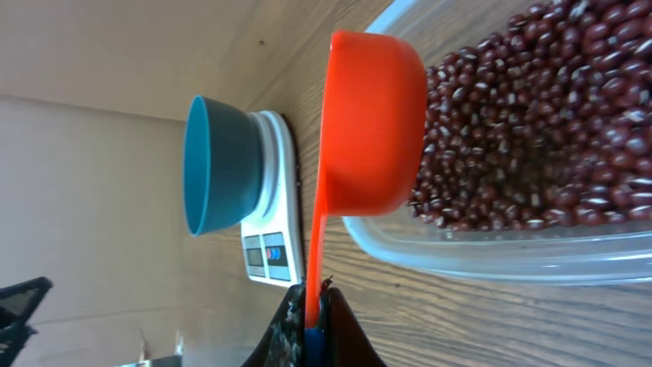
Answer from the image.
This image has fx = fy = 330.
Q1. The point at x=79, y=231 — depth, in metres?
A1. Depth: 0.954 metres.

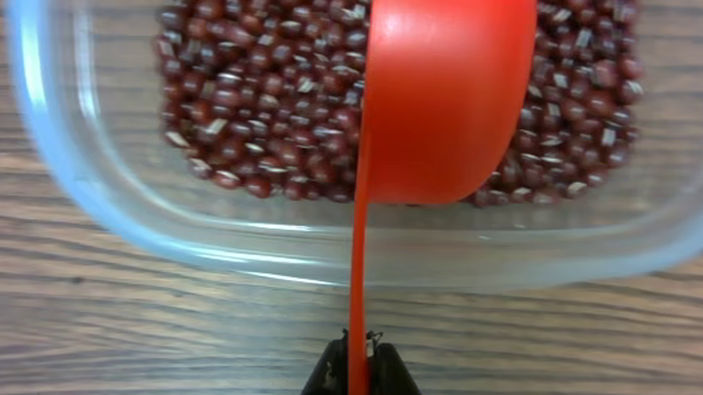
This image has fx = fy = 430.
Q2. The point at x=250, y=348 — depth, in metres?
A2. Depth: 0.166 metres.

